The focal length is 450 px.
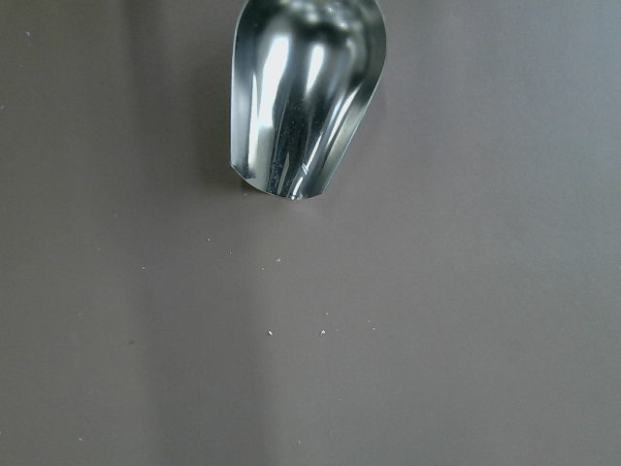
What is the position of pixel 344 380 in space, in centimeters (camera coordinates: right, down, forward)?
(2.5, 11.1, 33.7)

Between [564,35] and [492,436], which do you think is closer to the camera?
[564,35]

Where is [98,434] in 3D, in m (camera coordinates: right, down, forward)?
(-0.165, 0.157, 0.346)

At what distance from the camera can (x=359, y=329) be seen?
333 millimetres

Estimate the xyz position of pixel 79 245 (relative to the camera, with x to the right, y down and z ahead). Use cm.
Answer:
(-17.4, 1.0, 33.6)

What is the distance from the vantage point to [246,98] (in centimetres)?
29.6

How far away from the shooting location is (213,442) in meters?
0.344

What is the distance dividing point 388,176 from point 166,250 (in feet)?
0.567

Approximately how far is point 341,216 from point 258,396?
0.150m

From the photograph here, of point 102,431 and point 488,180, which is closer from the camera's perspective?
point 488,180

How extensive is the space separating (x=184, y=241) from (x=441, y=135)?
202 millimetres

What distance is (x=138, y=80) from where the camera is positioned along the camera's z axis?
32.5cm

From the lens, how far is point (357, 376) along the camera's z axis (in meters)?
0.336

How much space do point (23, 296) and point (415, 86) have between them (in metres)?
0.331

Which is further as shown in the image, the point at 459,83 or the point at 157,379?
the point at 157,379

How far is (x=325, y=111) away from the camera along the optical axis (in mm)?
304

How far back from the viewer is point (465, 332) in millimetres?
331

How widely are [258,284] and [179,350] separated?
0.259 ft

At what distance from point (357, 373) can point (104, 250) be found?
210 mm

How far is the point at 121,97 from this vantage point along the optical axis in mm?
327

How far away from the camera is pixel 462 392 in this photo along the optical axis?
0.334m
